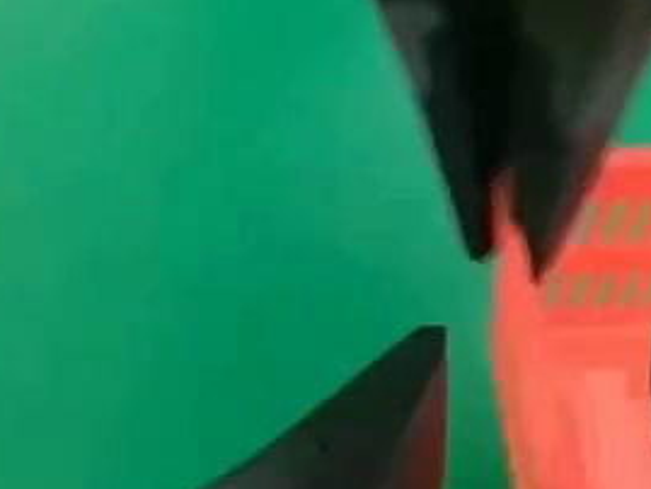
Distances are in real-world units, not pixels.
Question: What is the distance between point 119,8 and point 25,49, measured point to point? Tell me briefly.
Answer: Approximately 36 millimetres.

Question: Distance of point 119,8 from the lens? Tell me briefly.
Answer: About 311 millimetres.

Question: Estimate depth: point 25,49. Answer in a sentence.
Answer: It's about 300 millimetres away.

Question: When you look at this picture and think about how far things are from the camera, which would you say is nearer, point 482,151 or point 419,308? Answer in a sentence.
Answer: Point 482,151 is the nearer one.

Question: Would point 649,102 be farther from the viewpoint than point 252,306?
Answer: yes

